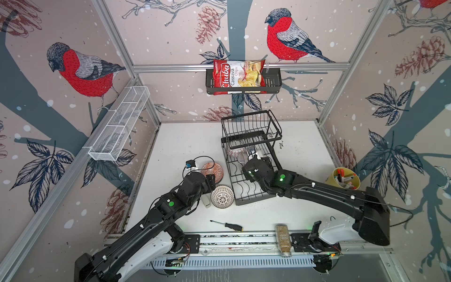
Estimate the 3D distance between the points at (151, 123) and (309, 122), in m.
1.14
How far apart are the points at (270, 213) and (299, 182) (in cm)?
39.2
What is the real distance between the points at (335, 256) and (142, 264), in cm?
73.6
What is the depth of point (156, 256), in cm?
58.1
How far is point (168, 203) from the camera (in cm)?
53.0
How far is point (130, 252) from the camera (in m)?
0.45
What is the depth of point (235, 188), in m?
0.91
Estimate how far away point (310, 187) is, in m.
0.50
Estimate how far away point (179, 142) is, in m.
1.12
